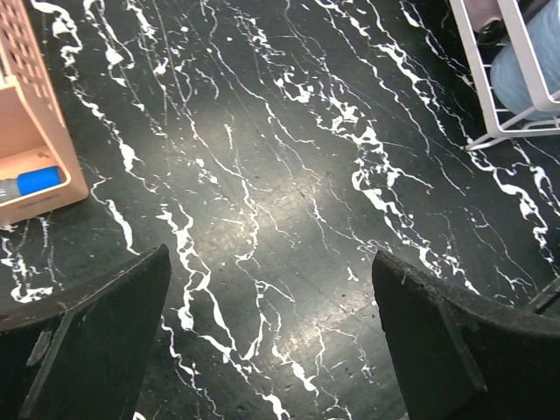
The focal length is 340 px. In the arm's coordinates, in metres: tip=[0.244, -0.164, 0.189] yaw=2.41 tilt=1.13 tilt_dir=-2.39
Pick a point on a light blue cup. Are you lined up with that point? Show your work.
Light blue cup: at (543, 28)
Where the gripper would land, going straight down: (238, 279)
Error right in the picture ≈ 0.240 m
Error up in the picture ≈ 0.203 m
Picture right, in the arm's axes = (cos(yaw), sin(yaw)) = (cos(2.41), sin(2.41)) = (-0.744, 0.668)
Picture up, in the arm's axes = (-sin(yaw), cos(yaw)) = (-0.668, -0.744)
Move = error right × picture right + error up × picture up = 0.240 × (-0.744, 0.668) + 0.203 × (-0.668, -0.744) = (-0.314, 0.009) m
New position = tip + move = (0.244, -0.164) + (-0.314, 0.009) = (-0.070, -0.155) m
Length of the move = √((-0.314)² + 0.009²) = 0.314 m
Lined up (within 0.02 m)? 0.314 ≥ 0.02, so no
